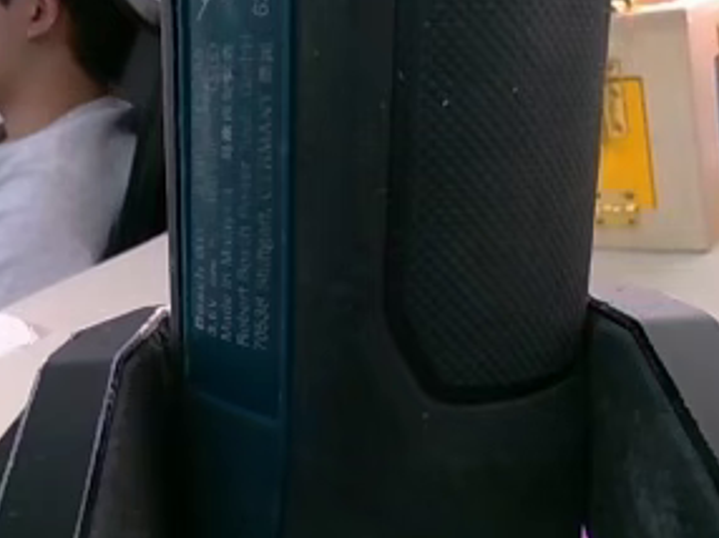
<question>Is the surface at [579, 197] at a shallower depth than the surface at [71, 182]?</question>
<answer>Yes</answer>
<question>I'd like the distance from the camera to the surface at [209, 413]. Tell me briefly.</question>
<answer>8.2 centimetres.</answer>
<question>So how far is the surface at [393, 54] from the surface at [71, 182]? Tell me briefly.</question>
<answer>Estimated: 91.7 centimetres.</answer>
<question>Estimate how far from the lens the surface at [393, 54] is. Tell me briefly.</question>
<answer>I'd estimate 7.0 centimetres.</answer>
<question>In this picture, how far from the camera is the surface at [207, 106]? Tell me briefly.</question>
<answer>About 7.6 centimetres.</answer>
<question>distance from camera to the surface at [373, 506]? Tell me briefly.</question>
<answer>Around 7.8 centimetres.</answer>
